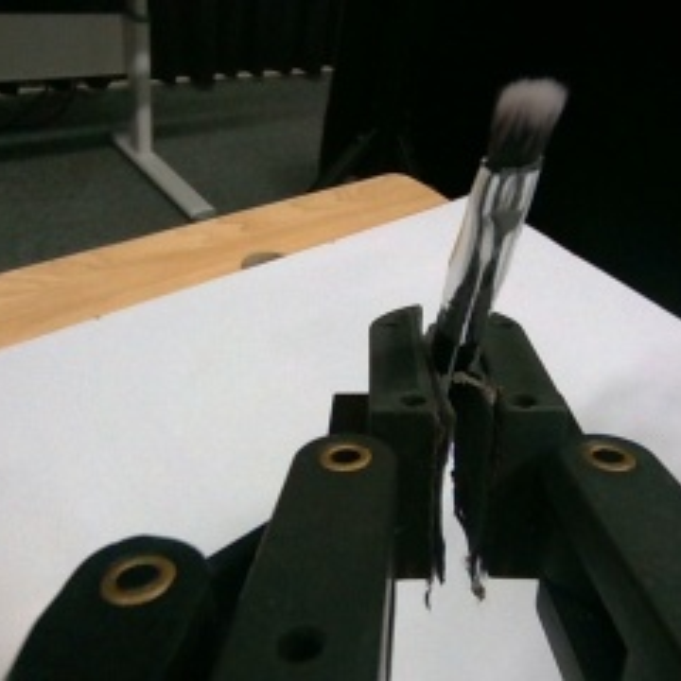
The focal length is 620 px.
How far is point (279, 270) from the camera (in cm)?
46.5
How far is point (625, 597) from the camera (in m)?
0.056
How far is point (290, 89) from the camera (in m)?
2.483
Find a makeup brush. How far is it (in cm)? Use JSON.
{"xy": [532, 100], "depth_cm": 6.9}
